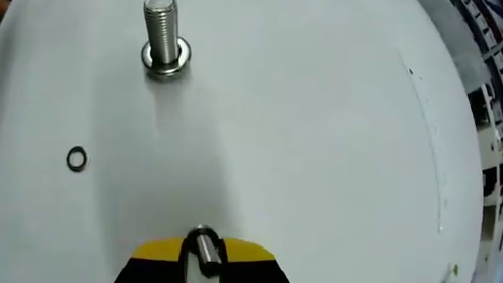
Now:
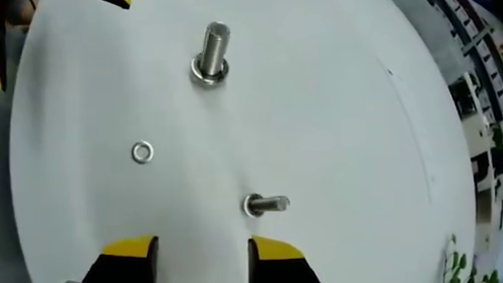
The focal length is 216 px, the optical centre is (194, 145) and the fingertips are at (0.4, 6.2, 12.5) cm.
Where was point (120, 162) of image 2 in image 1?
[54, 170]
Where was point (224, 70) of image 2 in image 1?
[183, 56]
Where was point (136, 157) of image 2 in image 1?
[71, 165]
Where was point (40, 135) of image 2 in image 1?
out of view
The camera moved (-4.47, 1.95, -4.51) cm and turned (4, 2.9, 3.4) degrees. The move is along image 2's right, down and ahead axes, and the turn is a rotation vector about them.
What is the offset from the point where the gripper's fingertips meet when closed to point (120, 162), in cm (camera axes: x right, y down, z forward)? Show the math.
Match in image 1: (54, 170)
Lens distortion: too large to triangulate
Depth ≈ 17.6 cm
Right of the camera ≈ -6.3 cm
Down from the camera ≈ 1.4 cm
Offset = (right, down, depth) - fingertips = (-6.3, 1.4, 17.6) - (0.4, 6.2, 12.5) = (-6.7, -4.8, 5.1) cm
Would closing now pinch that exact spot? no
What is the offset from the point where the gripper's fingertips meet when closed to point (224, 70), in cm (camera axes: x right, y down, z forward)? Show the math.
Match in image 1: (183, 56)
Lens distortion: small
Without the rotation = (183, 56) rotated by (-4, -2.9, -3.4) degrees = (168, 74)
Disparity in x = 168 - 224 = -56 px
Pixels from centre = 168 - 194 = -26 px
Depth = (focal length * move right - pixels from centre * move ahead) / disparity = (216 * (-4.47) - (-26) * (-4.51)) / (-56) = (-965.52 - 117.26) / (-56) = -1082.78 / (-56) = 19.3 cm
Right of the camera ≈ 2.9 cm
Down from the camera ≈ -7.1 cm
Offset = (right, down, depth) - fingertips = (2.9, -7.1, 19.3) - (0.4, 6.2, 12.5) = (2.5, -13.3, 6.8) cm
Would closing now pinch that exact spot? no
